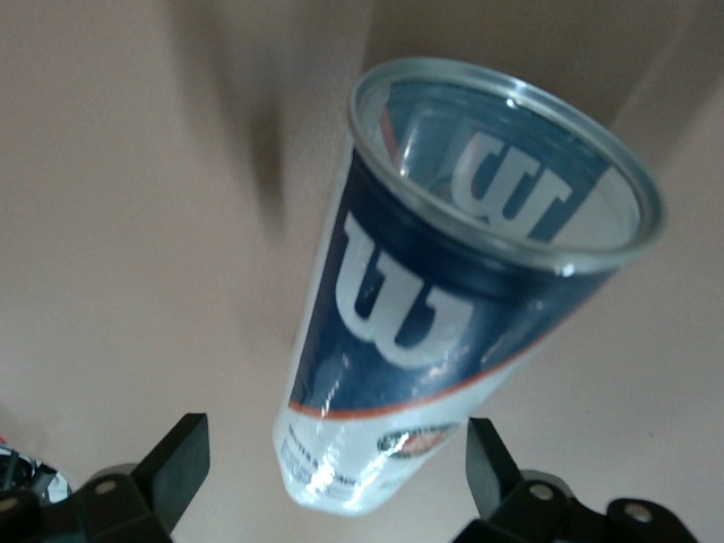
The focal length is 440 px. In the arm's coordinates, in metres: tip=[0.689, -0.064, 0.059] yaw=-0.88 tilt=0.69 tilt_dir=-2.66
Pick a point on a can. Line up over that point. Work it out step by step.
Can: pixel (489, 206)
Going straight down, the gripper lands at: (338, 442)
Offset right in the image ≈ 0.043 m
Offset up in the image ≈ 0.082 m
Image right, in the arm's axes = (cos(yaw), sin(yaw)) = (cos(-0.88), sin(-0.88)) = (0.637, -0.771)
Image up, in the arm's axes = (-sin(yaw), cos(yaw)) = (0.771, 0.637)
Move = offset right · image right + offset up · image up = 0.043 · (0.637, -0.771) + 0.082 · (0.771, 0.637) = (0.091, 0.019) m
New position = tip + move = (0.689, -0.064) + (0.091, 0.019) = (0.780, -0.045) m
Distance to move = √(0.091² + 0.019²) = 0.093 m
Lined up to begin with (within 0.02 m)? 0.093 ≥ 0.02, so no
